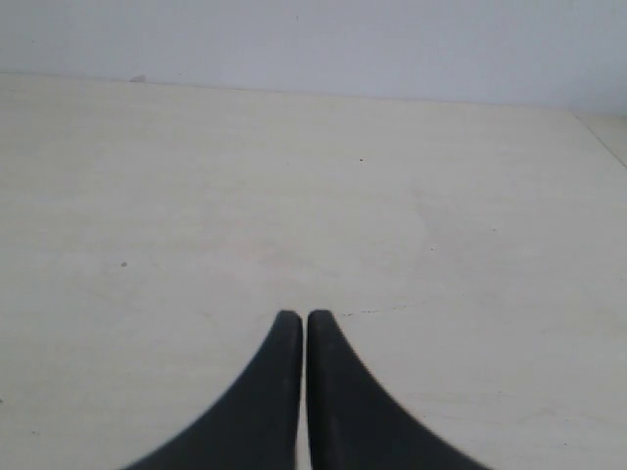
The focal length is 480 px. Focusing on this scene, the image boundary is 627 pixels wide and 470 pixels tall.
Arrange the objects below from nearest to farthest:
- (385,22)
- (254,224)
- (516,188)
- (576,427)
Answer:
(576,427)
(254,224)
(516,188)
(385,22)

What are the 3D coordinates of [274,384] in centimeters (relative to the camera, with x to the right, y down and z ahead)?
(-0.6, 2.9, 8.2)

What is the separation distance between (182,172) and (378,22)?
310mm

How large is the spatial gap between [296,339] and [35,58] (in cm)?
67.9

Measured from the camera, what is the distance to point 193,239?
0.395 meters

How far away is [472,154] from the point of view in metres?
0.546

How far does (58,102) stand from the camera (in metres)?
0.583

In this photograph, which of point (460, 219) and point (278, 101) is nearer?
point (460, 219)

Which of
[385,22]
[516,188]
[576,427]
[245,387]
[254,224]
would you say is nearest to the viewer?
[245,387]

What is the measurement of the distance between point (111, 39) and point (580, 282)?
58.6 cm

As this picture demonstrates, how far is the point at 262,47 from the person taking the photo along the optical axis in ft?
2.020

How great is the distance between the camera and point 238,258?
38.1cm

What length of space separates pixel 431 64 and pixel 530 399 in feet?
1.485

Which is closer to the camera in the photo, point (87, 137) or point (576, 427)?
point (576, 427)

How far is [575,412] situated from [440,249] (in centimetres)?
15.4

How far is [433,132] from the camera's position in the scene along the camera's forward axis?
58.4 cm

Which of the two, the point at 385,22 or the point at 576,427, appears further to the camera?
the point at 385,22

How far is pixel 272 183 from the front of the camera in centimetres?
47.1

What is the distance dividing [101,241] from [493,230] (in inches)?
13.06

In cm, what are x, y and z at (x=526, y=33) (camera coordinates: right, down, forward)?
(26.5, -22.4, 60.3)

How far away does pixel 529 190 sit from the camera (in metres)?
0.490

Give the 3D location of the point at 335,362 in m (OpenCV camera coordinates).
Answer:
(0.004, 0.027, 0.090)

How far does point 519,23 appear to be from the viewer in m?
0.595
